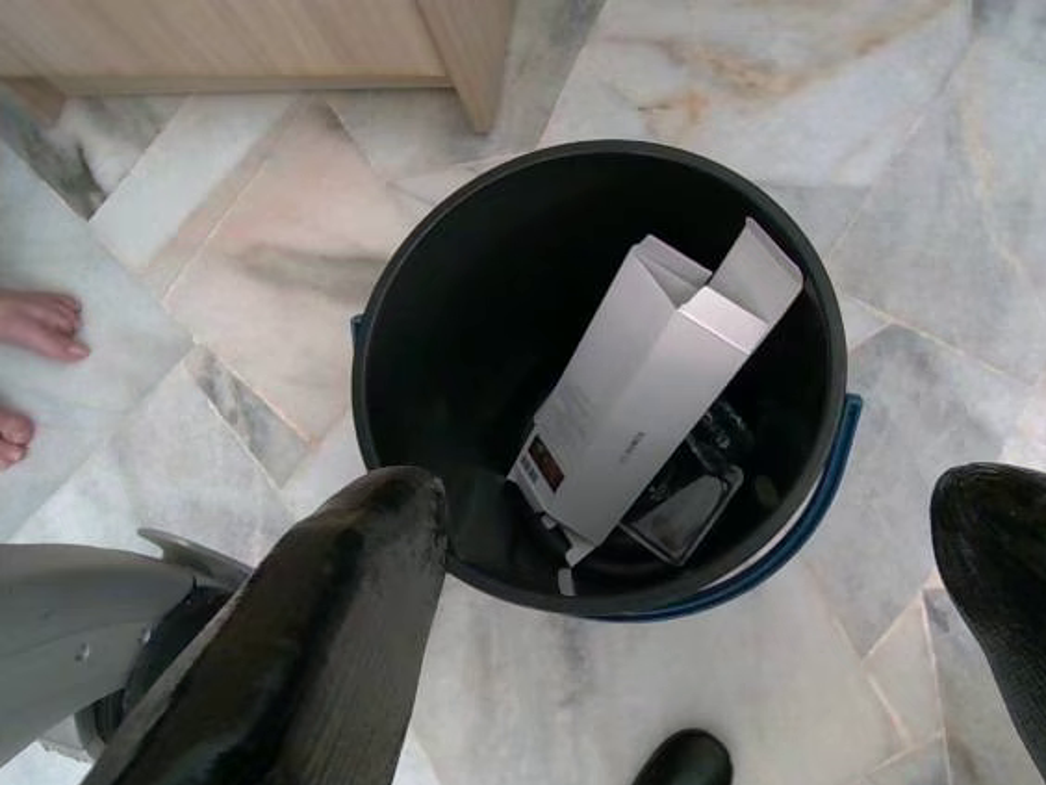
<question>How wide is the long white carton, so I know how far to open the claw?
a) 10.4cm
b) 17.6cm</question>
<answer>a) 10.4cm</answer>
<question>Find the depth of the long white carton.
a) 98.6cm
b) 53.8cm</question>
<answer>b) 53.8cm</answer>
